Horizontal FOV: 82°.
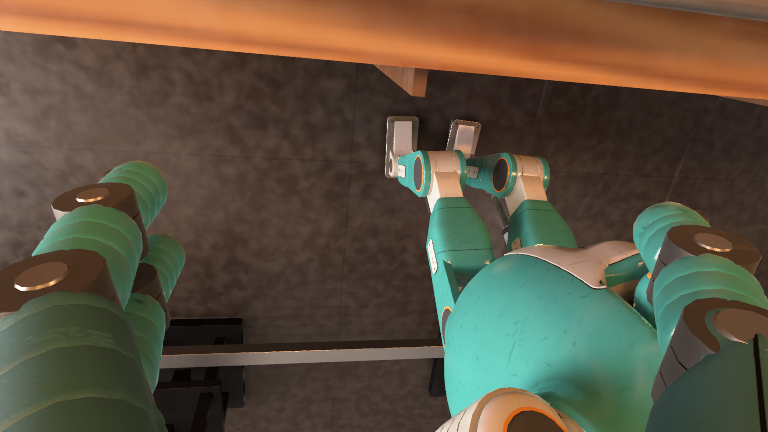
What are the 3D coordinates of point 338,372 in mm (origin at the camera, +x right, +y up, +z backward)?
(-182, -626, -1756)

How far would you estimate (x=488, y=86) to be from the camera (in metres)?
1.362

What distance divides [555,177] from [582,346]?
121.9cm

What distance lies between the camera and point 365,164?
4.610ft

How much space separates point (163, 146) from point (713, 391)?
142.0 centimetres

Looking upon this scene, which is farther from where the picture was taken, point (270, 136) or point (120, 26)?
point (270, 136)

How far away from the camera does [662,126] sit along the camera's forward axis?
4.989 feet

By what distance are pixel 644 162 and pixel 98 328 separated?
5.927 ft

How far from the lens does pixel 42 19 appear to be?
0.409 metres

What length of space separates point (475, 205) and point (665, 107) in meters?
0.719

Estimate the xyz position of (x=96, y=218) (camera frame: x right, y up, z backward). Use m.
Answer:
(-0.058, -0.001, -0.089)

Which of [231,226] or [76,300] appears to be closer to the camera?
[76,300]

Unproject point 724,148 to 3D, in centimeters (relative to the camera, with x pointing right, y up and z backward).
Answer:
(124.0, 24.6, -160.0)

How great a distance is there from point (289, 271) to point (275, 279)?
57 millimetres

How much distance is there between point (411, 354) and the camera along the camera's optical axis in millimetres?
1432

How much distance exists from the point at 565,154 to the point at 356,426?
1402 mm

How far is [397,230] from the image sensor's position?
152.6cm

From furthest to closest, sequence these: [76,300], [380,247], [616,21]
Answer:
[380,247] > [616,21] > [76,300]

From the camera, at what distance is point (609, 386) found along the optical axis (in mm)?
375

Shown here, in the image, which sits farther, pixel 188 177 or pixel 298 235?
pixel 298 235

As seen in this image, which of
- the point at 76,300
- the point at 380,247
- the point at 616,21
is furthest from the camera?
the point at 380,247

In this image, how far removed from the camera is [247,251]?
1468 mm

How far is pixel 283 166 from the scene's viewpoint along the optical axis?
136.5 centimetres
